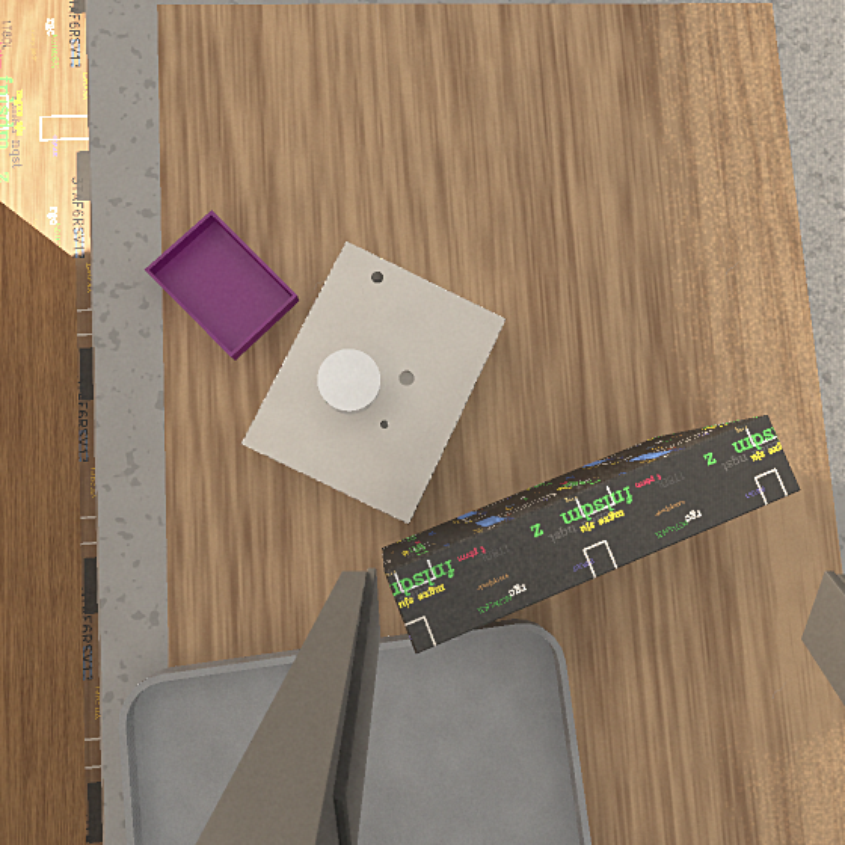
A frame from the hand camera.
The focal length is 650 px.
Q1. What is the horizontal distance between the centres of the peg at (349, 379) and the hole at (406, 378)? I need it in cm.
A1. 2.9

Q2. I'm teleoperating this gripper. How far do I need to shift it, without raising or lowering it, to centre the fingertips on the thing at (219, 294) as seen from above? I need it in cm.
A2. 17.5

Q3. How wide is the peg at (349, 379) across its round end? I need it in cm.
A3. 3.1

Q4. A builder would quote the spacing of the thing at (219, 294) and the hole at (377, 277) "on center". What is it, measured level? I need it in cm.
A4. 8.1

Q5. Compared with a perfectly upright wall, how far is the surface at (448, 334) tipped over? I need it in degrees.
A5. 90

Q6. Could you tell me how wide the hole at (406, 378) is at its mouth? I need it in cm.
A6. 0.8

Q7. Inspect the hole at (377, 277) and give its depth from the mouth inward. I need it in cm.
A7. 1.2

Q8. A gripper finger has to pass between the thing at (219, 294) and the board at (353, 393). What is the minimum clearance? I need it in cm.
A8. 1.1

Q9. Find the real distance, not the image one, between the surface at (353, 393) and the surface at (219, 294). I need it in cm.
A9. 9.5

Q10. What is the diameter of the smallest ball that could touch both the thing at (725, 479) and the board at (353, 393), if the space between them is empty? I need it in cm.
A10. 0.7

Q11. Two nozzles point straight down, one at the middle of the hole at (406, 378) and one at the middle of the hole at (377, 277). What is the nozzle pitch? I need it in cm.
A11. 5.5

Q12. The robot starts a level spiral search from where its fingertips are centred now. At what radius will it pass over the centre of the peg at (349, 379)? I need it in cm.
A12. 9.0

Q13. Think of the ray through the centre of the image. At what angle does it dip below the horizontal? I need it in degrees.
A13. 83

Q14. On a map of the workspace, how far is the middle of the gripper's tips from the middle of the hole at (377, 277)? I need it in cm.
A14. 13.6

